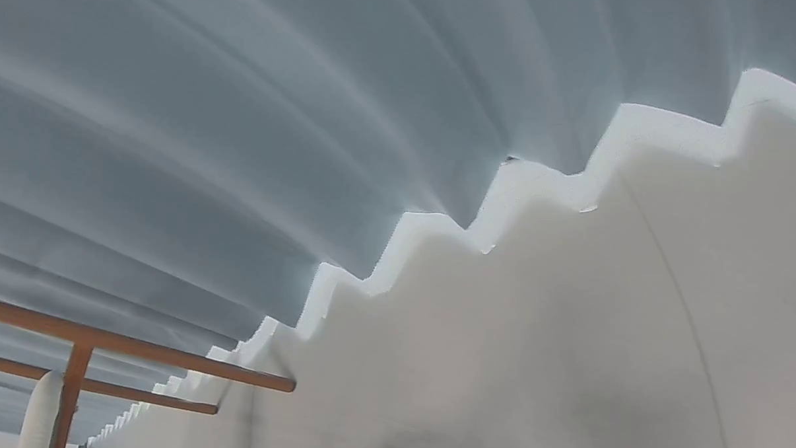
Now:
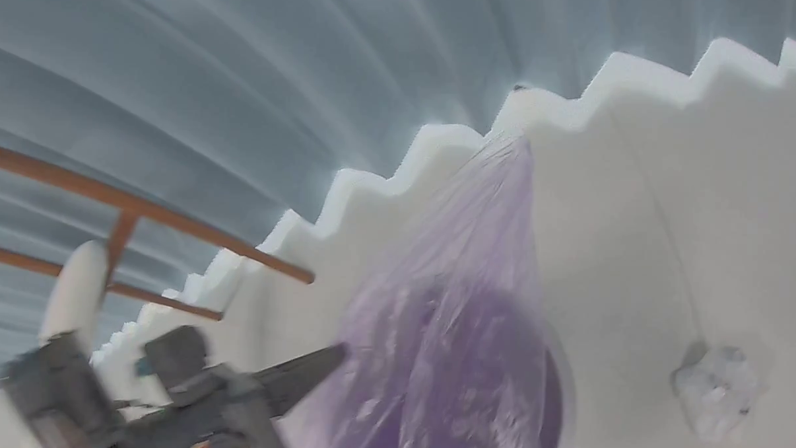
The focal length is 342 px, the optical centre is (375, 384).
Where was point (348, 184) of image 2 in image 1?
[330, 279]
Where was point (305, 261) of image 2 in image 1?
[288, 365]
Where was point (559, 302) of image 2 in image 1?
out of view
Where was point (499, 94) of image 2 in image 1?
[485, 172]
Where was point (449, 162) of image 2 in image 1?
[436, 254]
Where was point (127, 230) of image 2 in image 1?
[83, 362]
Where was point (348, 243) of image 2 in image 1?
[327, 350]
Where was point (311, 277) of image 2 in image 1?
[291, 386]
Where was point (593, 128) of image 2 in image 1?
[603, 207]
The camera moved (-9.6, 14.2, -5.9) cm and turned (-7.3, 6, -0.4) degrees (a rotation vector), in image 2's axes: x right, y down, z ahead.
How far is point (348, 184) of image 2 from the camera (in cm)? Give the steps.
Match in image 1: (330, 279)
Lens distortion: too large to triangulate
Depth: about 67.6 cm
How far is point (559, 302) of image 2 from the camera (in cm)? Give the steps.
Match in image 1: out of view, so can't triangulate
Depth: about 43.2 cm
